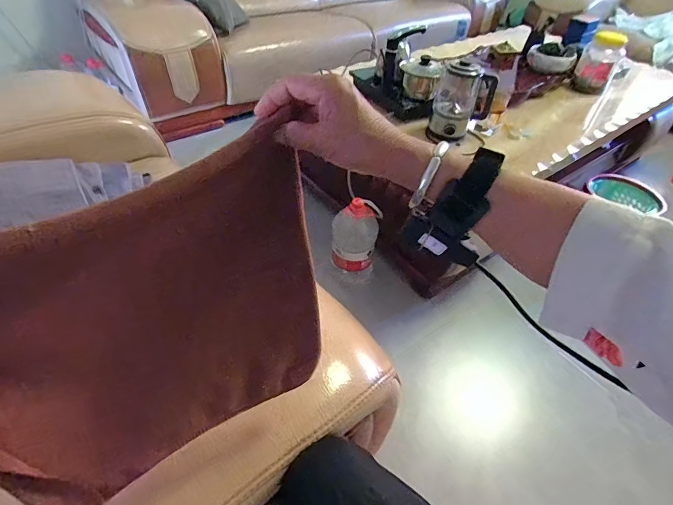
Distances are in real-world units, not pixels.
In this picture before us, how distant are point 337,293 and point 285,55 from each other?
55.78 inches

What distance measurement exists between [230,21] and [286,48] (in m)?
0.37

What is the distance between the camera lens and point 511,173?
1430 millimetres

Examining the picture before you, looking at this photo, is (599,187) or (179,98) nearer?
(599,187)

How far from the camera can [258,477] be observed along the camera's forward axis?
0.46 m

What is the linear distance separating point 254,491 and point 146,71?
2005mm

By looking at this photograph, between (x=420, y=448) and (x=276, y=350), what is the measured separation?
0.94 m

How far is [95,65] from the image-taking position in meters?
2.18

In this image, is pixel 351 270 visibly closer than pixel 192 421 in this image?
No

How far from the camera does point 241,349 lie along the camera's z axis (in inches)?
16.49

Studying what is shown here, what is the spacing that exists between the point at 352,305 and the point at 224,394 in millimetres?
1085

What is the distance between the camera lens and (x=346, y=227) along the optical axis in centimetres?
137.3

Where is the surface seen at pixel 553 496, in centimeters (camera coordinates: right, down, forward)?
(56.6, 63.7, 97.6)

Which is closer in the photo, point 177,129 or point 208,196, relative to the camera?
point 208,196

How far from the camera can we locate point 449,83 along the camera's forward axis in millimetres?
1299

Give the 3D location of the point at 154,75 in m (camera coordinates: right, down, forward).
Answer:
(-0.894, -0.870, 1.886)

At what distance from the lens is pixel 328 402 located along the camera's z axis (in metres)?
0.52

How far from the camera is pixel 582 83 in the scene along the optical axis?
1872mm

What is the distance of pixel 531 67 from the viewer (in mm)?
1946

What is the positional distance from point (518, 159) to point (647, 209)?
81.2 centimetres

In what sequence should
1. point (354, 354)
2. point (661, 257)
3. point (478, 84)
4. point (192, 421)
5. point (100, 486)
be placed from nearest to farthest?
point (661, 257)
point (100, 486)
point (192, 421)
point (354, 354)
point (478, 84)

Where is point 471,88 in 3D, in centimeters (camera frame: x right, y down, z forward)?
(44.5, -54.2, 124.5)

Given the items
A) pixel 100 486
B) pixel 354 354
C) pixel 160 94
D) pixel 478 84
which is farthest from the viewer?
pixel 160 94
